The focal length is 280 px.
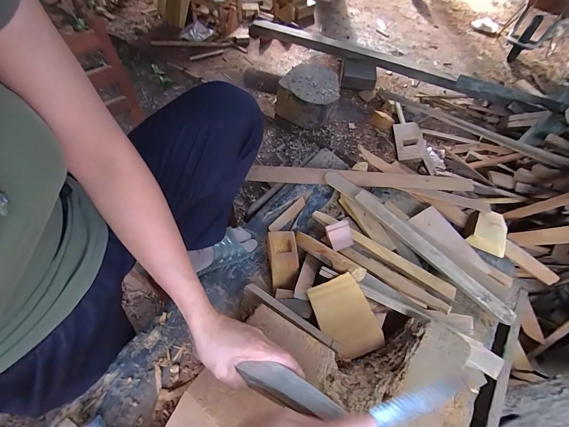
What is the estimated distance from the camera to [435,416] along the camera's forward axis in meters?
0.405

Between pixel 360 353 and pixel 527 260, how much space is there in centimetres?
57.3

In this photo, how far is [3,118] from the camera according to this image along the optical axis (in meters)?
0.184

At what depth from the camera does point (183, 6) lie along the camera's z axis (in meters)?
2.233

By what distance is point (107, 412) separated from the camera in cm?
52.1

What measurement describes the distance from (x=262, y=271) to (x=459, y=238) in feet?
1.724

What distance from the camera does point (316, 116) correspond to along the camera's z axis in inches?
68.20

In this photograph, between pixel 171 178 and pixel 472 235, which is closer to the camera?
pixel 171 178

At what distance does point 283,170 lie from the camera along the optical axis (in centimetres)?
80.5

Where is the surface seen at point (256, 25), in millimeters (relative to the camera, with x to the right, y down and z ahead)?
(-216, -1440, 2158)

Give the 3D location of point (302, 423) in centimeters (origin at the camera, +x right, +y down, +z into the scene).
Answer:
(2.0, 23.3, 30.8)

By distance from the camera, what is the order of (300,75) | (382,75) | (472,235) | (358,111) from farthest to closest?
(382,75), (358,111), (300,75), (472,235)

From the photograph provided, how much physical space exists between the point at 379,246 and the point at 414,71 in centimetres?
190.1

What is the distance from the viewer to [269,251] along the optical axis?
680mm

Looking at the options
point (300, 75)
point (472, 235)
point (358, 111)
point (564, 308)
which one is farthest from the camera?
point (358, 111)

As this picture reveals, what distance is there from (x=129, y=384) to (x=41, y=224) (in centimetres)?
47.4

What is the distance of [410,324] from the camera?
507mm

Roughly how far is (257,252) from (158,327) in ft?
0.891

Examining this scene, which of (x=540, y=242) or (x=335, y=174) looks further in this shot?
(x=540, y=242)

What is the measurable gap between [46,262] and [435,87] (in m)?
2.489

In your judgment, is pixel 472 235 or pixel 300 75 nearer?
pixel 472 235

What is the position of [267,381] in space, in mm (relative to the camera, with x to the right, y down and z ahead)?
(-22, 213, 354)

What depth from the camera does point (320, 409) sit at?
337 millimetres
